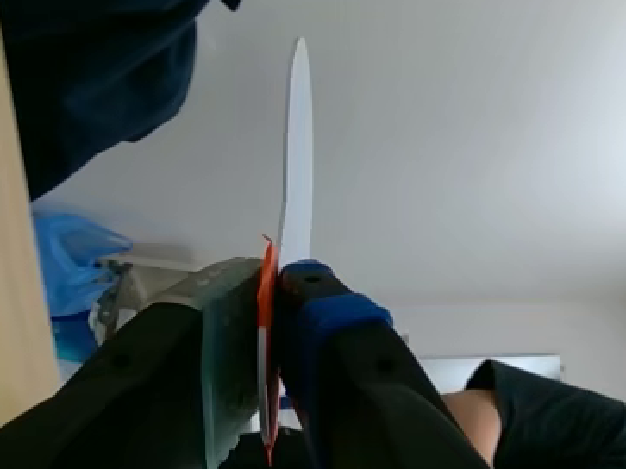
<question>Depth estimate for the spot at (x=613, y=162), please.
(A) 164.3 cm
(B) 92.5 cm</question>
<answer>A</answer>
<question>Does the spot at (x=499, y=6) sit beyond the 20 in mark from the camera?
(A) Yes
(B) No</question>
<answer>A</answer>
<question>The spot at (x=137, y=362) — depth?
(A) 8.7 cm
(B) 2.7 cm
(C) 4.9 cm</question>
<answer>A</answer>
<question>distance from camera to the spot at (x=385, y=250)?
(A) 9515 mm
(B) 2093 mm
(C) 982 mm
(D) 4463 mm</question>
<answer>B</answer>
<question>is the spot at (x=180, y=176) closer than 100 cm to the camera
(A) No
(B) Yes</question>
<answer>A</answer>
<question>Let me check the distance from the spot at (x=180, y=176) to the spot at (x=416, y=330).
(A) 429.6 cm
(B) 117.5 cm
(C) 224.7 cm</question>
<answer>B</answer>
